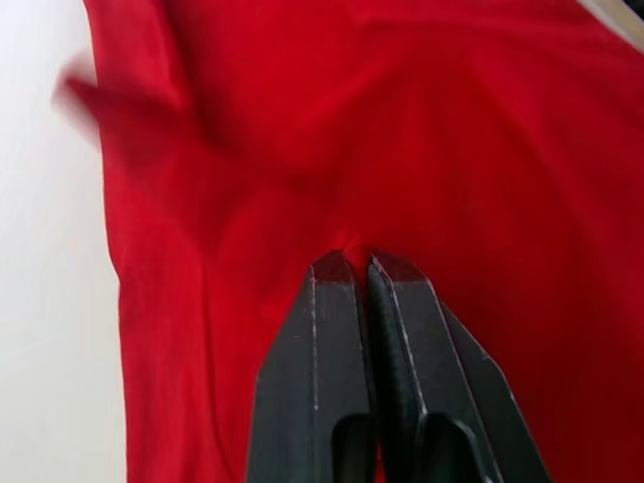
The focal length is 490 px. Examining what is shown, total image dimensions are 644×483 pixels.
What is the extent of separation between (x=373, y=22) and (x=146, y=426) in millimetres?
149

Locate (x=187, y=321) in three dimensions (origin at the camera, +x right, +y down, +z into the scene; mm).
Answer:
(-40, 24, 145)

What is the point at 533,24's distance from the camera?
0.451ft

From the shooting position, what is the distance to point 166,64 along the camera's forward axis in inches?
6.96

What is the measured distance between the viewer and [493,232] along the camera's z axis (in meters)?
0.114

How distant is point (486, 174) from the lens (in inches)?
4.76

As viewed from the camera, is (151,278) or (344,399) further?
(151,278)

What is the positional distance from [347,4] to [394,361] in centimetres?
13.5

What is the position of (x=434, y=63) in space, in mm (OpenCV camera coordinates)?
(32, -51, 138)

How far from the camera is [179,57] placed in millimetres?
180

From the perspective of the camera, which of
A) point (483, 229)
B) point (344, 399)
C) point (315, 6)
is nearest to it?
point (344, 399)

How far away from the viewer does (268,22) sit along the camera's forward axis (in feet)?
0.582

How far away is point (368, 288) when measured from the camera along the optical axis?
0.277ft

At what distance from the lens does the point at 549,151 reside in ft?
0.388

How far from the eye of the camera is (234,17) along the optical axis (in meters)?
0.184

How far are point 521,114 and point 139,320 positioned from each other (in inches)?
5.11

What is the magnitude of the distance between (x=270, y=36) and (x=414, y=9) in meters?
0.055

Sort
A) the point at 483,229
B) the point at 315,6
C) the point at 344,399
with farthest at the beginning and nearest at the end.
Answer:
the point at 315,6, the point at 483,229, the point at 344,399

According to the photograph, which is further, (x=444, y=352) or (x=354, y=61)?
(x=354, y=61)

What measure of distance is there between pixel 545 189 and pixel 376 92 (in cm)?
5.5

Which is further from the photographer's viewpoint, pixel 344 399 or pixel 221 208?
pixel 221 208

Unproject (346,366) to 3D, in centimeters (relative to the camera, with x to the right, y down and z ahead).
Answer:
(0.3, 1.6, 6.3)

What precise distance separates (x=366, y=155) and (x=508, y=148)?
0.036 metres
